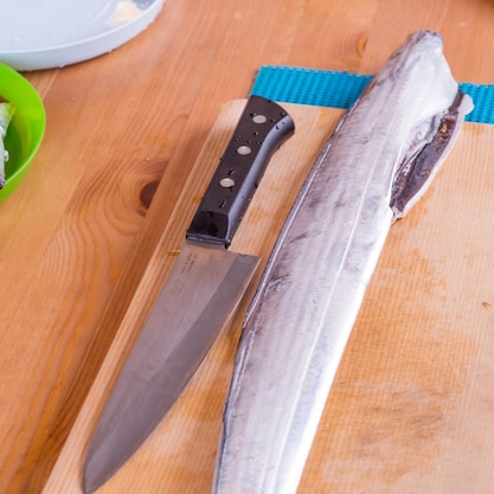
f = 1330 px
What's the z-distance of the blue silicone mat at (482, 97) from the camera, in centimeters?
106.8 cm
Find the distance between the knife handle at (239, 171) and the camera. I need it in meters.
0.980 m
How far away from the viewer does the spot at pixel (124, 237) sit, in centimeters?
102.7 cm
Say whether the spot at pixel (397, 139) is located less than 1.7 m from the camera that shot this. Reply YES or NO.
YES
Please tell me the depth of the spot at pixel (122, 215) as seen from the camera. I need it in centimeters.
104.4 cm
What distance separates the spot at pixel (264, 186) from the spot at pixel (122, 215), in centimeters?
12.4 cm
